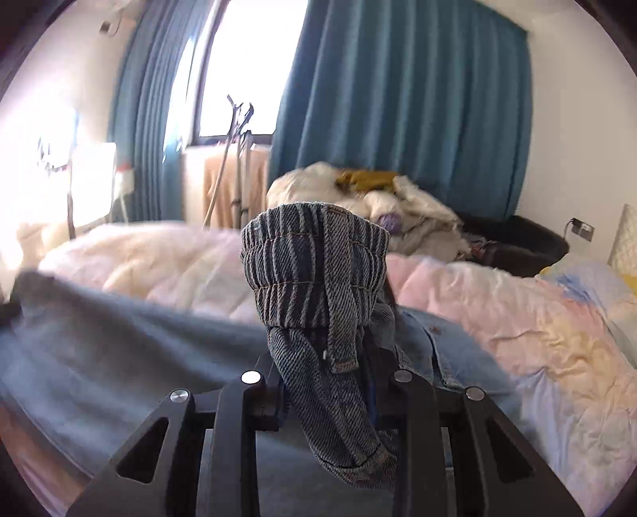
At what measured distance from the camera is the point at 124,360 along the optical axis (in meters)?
0.180

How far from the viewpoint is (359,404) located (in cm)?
7.9

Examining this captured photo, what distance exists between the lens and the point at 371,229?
4.15 inches

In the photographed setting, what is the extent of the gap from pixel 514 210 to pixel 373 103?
1259mm

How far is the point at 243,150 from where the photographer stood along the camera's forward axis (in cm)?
103.4

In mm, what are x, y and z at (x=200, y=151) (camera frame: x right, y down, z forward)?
(-758, -718, 1238)

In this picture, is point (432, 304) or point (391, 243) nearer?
point (432, 304)

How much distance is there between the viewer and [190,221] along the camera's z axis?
1.469 metres

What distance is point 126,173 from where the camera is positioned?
3.624 feet

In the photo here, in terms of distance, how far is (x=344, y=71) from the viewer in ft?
3.421

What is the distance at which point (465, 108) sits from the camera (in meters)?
1.088

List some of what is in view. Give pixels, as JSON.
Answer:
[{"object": "black chair", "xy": [518, 247]}]

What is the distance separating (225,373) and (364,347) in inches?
6.44

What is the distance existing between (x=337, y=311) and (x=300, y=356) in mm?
21

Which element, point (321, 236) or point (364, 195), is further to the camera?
point (364, 195)

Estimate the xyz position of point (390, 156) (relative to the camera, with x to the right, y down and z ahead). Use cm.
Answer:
(37.9, -64.1, 127.1)

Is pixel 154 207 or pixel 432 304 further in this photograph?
pixel 154 207

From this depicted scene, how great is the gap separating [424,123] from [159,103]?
5.449ft
